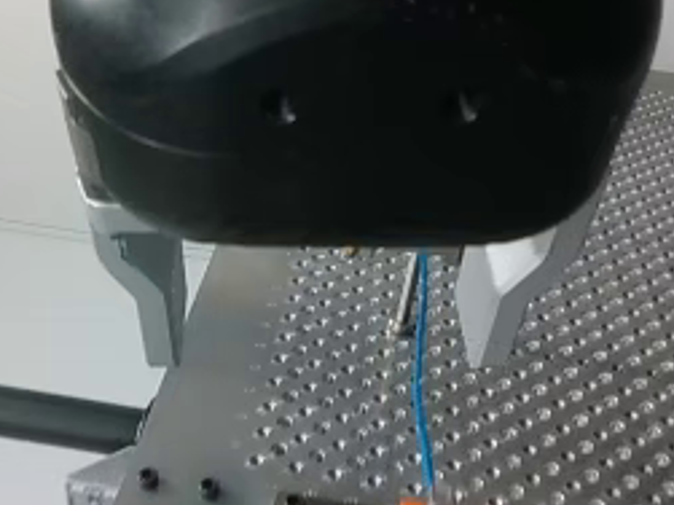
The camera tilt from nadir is 57°.
